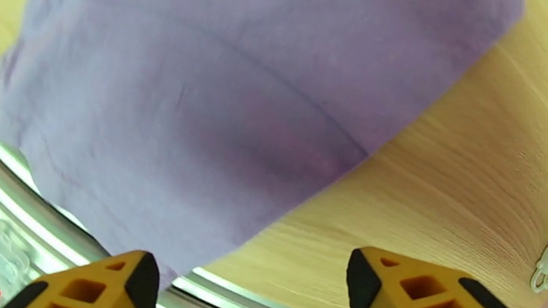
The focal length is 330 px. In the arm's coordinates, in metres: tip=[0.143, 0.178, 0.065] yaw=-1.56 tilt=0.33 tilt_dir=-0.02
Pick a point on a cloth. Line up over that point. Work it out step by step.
Cloth: at (237, 27)
Spot straight below the gripper: (250, 193)
Error right in the image ≈ -0.005 m
Error up in the image ≈ 0.075 m
Image right, in the arm's axes = (cos(yaw), sin(yaw)) = (cos(-1.56), sin(-1.56)) = (0.011, -1.000)
Image up, in the arm's axes = (-sin(yaw), cos(yaw)) = (1.000, 0.011)
Move = error right * image right + error up * image up = -0.005 * (0.011, -1.000) + 0.075 * (1.000, 0.011) = (0.075, 0.006) m
New position = tip + move = (0.143, 0.178) + (0.075, 0.006) = (0.218, 0.184) m
Length of the move = sqrt(0.075^2 + 0.006^2) = 0.075 m
Lined up before the move (within 0.02 m)? 0.075 >= 0.02, so no
